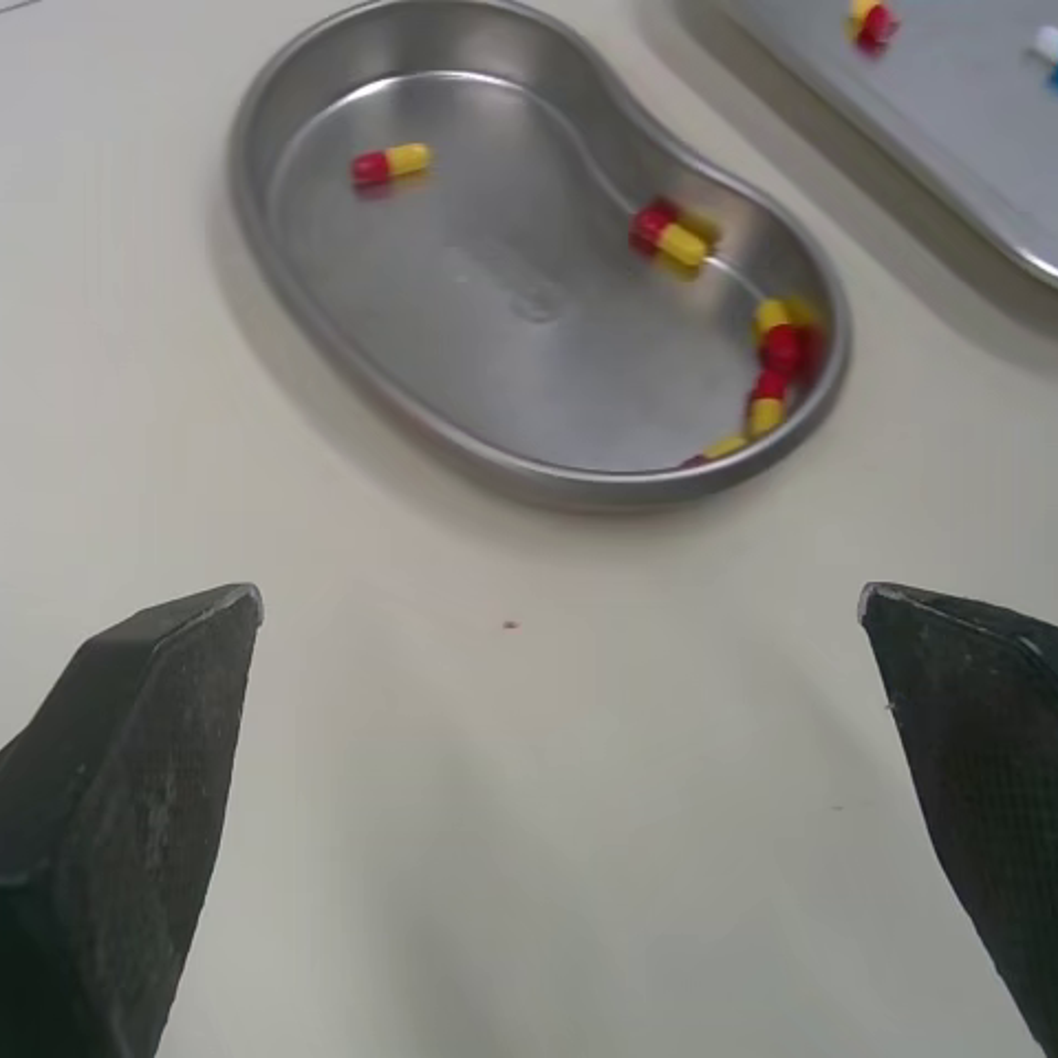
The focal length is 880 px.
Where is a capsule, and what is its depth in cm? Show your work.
Position in the image: (391, 164)
Endpoints: (354, 173), (431, 155)
Span in pixels = √((431 - 354)² + (173 - 155)²) = 79 px
Actual span ≈ 2.3 cm
Depth = focal length × actual span / span in pixels = 880 × 2.3 / 79 = 25.6 cm
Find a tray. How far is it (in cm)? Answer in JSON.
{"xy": [479, 292], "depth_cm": 23.6}
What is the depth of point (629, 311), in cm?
23.4
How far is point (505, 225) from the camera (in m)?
0.247
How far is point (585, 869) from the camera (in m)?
0.166
